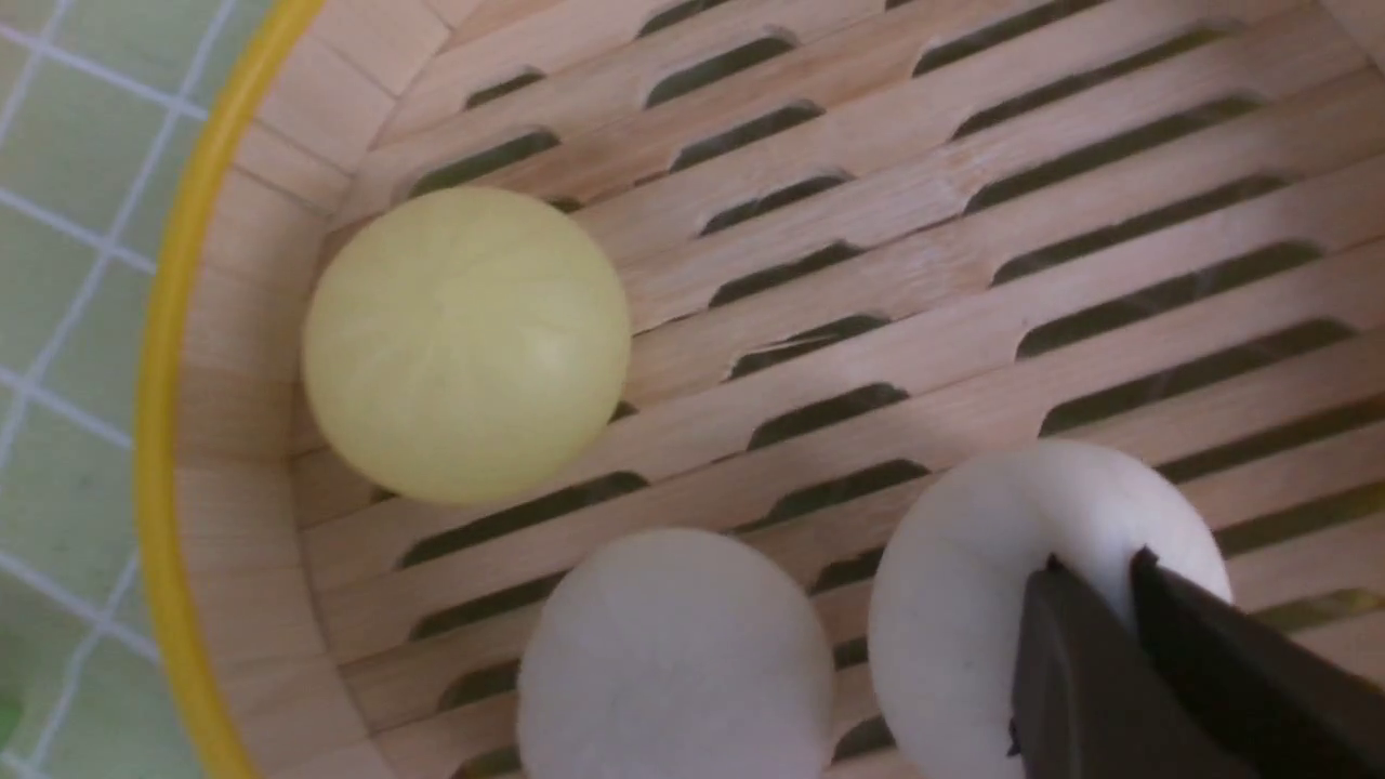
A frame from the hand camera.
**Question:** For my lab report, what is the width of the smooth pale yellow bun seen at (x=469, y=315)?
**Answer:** 6.0 cm

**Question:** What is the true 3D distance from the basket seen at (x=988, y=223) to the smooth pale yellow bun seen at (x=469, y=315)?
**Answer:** 9.9 cm

